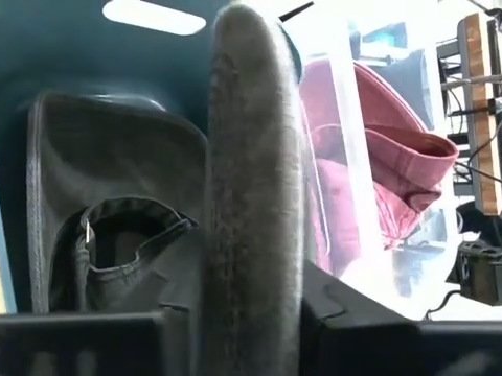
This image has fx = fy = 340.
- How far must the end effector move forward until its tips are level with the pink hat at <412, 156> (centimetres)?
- Along where the gripper points, the separation between its tips and the pink hat at <412, 156> is 20 cm.
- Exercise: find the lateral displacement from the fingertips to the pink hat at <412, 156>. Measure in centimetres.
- In the left-right direction, the pink hat at <412, 156> is displaced from the claw by 17 cm right.
